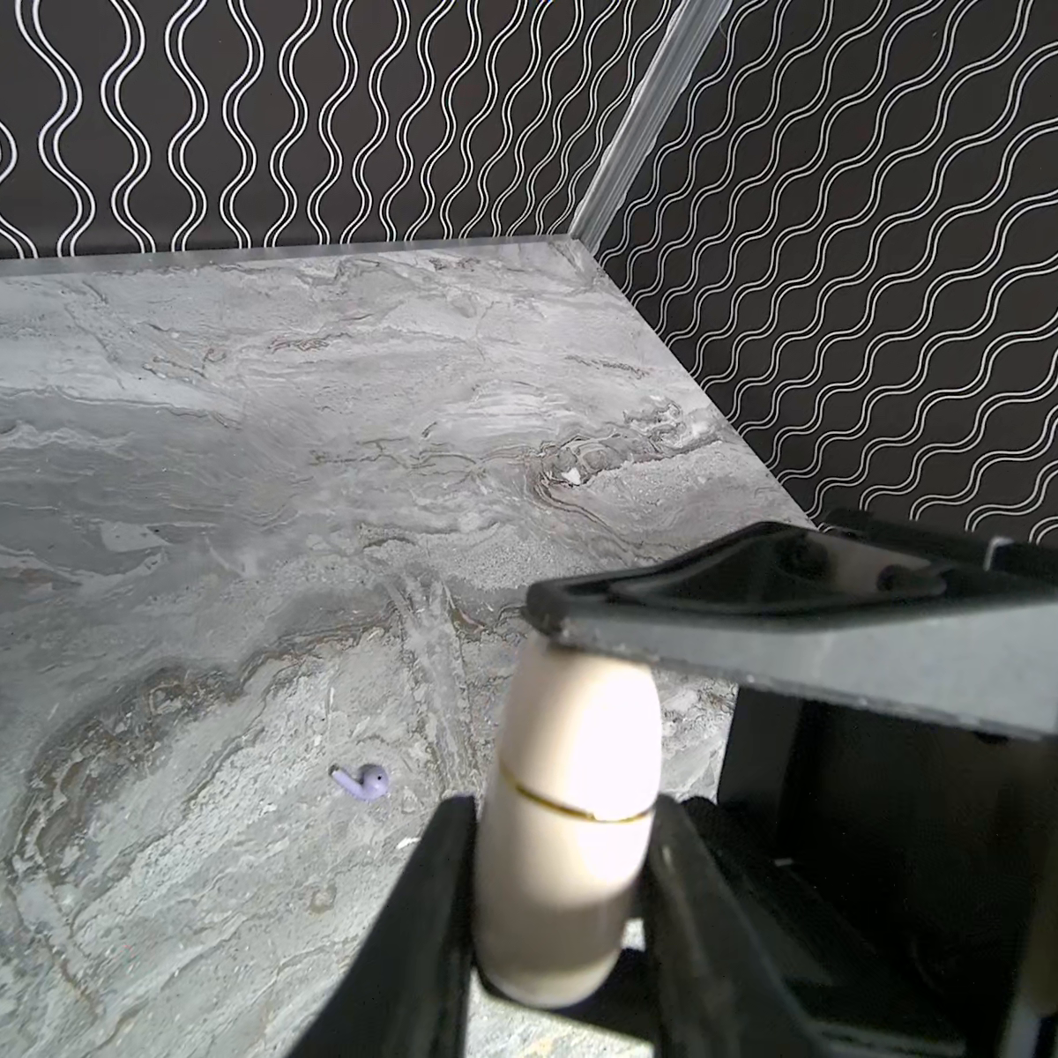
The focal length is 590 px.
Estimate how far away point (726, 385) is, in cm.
82.9
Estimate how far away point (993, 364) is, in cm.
60.9
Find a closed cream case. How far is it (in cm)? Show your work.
Location: (579, 723)
Edges: (481, 809), (646, 846)
Apparent size = √((646 − 481)² + (846 − 809)²) = 169 px
Actual size ≈ 2.2 cm
Depth = focal length × actual size / apparent size = 590 × 2.2 / 169 = 7.7 cm
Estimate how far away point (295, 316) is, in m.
0.534
